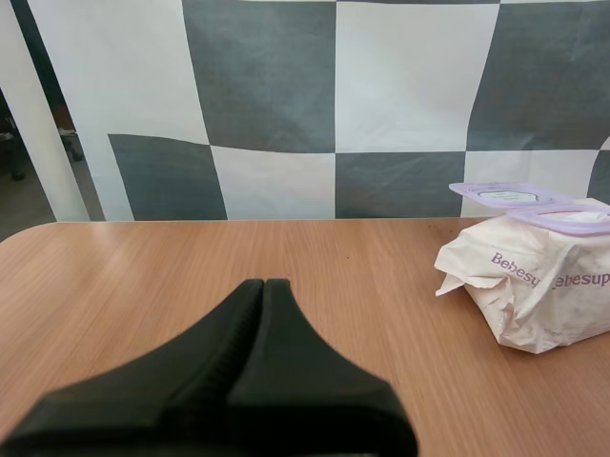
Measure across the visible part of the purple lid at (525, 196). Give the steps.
Actual size ≈ 8.5 cm
Opposite edges: (466, 196), (566, 196)
Apparent size = 566 - 466 = 100 px
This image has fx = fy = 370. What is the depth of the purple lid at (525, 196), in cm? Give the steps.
Depth = focal length * actual size / apparent size = 370 * 8.5 / 100 = 31.4 cm
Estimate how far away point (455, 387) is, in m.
0.257
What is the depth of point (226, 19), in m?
0.383
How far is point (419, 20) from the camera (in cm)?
36.8
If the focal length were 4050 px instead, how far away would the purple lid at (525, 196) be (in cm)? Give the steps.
Depth = focal length * actual size / apparent size = 4050 * 8.5 / 100 = 344.2 cm
